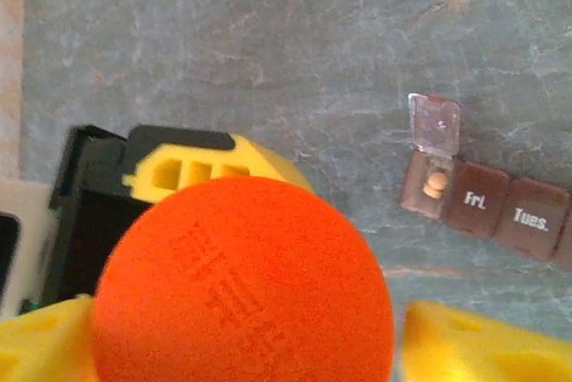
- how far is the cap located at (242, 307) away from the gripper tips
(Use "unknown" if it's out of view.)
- 2.0 cm.
